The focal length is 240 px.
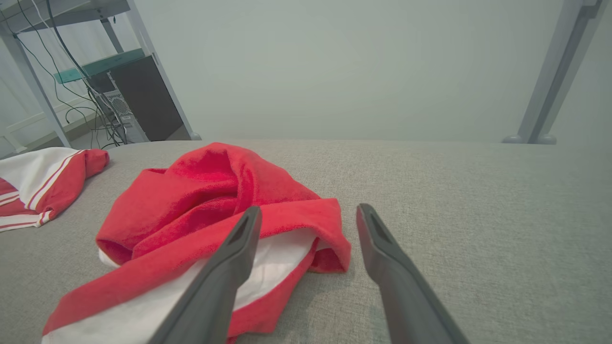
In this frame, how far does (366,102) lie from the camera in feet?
1.823

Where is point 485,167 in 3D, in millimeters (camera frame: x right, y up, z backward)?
(202, 3, -259)

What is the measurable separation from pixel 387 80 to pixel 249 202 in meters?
0.479

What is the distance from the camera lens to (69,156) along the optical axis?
1.157 ft

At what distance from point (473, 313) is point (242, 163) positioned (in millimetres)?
173

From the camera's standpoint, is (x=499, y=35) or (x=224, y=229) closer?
(x=224, y=229)

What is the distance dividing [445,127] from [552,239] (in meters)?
0.411

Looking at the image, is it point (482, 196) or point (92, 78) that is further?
point (92, 78)

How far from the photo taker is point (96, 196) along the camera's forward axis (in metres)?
0.326

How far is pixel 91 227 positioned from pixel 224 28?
48.6 cm

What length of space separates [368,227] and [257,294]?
0.080 meters

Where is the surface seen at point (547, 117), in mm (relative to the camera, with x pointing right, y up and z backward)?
(491, 107, -454)

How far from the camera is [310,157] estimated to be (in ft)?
1.063

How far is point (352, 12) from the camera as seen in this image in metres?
0.458

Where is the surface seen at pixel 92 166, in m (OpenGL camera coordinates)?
(-0.336, 0.006, -0.360)

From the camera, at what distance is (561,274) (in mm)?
152

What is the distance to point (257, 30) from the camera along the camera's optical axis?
1.720 feet

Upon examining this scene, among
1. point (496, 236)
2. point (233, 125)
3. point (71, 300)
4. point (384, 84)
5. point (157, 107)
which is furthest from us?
point (157, 107)

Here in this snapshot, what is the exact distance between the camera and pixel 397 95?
0.525 m

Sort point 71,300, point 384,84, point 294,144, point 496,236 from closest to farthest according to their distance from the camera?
point 71,300, point 496,236, point 294,144, point 384,84

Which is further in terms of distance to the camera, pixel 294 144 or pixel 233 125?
pixel 233 125

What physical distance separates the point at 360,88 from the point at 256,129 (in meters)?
0.322

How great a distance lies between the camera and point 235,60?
0.584m
